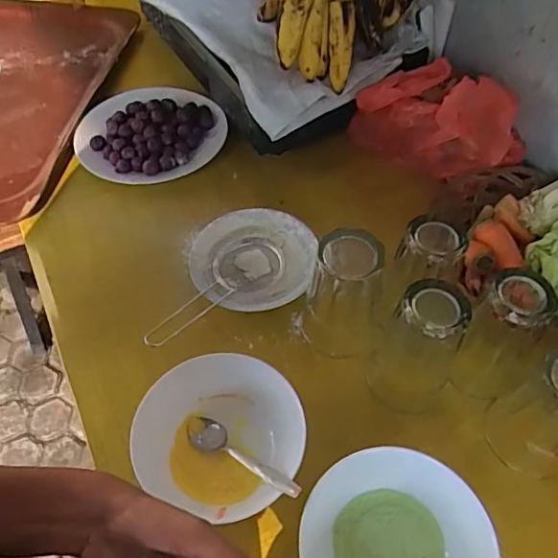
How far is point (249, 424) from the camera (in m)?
0.450
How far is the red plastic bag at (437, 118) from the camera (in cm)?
65.9
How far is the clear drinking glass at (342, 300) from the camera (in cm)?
53.2
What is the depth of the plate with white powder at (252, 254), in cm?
59.9
